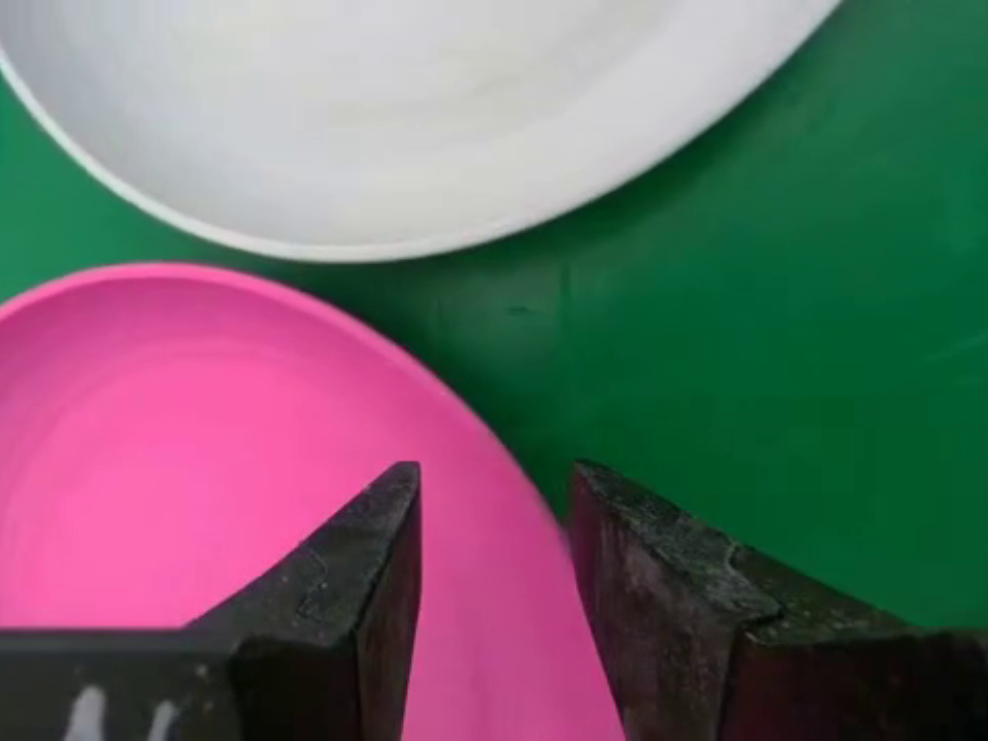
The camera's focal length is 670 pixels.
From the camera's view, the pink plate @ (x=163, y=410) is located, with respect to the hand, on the left.
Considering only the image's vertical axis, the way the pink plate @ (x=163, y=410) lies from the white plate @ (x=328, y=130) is down.
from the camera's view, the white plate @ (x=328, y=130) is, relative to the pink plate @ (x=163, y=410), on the right.
